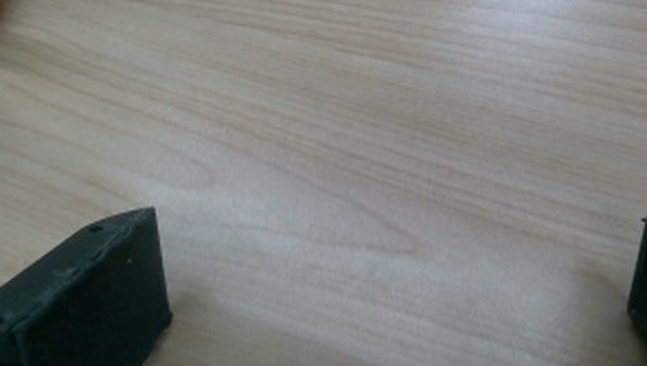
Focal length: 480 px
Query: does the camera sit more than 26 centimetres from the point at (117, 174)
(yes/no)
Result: no
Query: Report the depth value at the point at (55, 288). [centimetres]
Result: The z-distance from the camera to the point at (55, 288) is 6 centimetres.
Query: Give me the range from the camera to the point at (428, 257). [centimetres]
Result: The point at (428, 257) is at a depth of 11 centimetres.
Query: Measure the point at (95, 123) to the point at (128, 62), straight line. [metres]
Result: Measured point to point, the point at (95, 123) and the point at (128, 62) are 0.02 metres apart.
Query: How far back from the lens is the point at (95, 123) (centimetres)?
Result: The point at (95, 123) sits 13 centimetres from the camera.
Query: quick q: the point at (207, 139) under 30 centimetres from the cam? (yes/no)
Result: yes
